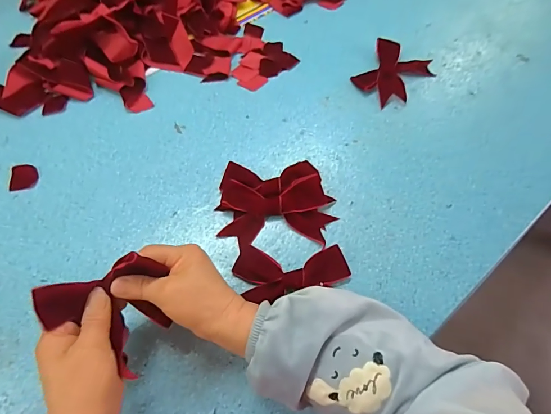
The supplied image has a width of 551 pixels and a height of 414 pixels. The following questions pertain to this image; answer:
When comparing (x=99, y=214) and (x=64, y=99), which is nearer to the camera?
(x=99, y=214)

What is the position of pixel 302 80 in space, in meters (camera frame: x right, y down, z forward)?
(0.043, -0.199, 0.557)

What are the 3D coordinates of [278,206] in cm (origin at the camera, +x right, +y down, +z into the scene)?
(0.3, 0.0, 44.4)

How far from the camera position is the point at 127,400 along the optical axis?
0.347 metres

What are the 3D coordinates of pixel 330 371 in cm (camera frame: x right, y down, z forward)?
(4.6, 13.8, 29.9)

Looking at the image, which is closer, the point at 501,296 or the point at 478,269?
the point at 478,269

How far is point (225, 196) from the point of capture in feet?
1.452

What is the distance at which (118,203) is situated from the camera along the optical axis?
0.451m

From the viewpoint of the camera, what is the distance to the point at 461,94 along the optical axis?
1.794 ft

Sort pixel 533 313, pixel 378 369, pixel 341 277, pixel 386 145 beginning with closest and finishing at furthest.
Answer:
1. pixel 378 369
2. pixel 341 277
3. pixel 386 145
4. pixel 533 313

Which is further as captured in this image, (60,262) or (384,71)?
(384,71)

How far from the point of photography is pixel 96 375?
0.281 meters

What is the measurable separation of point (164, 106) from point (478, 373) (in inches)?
19.55

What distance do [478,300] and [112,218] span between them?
1240 millimetres

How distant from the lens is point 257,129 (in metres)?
0.511

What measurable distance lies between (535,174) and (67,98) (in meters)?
0.673

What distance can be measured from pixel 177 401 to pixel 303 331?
15.6 cm

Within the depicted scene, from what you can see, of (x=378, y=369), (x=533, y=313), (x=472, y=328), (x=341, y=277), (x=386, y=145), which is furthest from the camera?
(x=472, y=328)

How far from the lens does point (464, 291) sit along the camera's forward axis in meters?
0.403

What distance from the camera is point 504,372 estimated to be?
28.8 cm

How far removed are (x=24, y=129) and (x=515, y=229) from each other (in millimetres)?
668

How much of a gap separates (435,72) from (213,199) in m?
0.410

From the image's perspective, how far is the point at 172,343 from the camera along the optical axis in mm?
371
